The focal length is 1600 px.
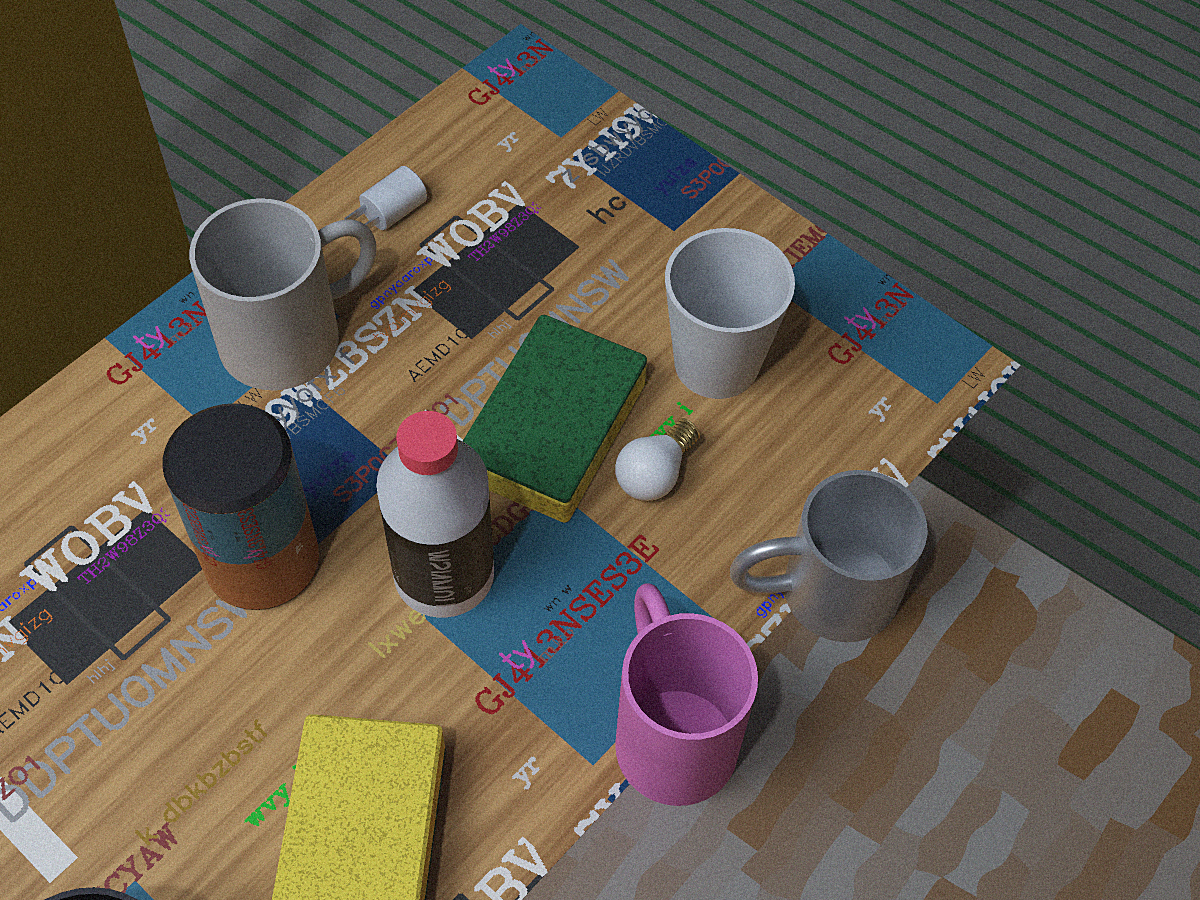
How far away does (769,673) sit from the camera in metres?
0.900

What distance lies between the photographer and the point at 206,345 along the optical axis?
1.004 m

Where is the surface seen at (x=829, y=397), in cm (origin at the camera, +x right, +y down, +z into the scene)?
(14.3, -3.3, 99.6)

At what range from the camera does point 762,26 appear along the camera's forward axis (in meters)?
2.065

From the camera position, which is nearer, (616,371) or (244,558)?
(244,558)

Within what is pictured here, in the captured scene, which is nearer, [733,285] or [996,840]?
[996,840]

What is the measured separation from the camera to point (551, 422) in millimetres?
945

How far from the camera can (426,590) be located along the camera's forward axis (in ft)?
2.898

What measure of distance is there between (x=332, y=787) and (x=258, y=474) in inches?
6.52

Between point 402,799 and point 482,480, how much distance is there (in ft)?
0.554

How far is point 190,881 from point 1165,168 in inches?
61.13

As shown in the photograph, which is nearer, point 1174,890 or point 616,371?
point 1174,890

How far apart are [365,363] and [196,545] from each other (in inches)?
7.47

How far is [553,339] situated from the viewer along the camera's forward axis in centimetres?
97.6

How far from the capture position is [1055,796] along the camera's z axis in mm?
867

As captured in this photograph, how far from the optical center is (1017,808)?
2.831ft

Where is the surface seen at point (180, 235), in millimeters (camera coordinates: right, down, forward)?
(-383, -196, 1461)
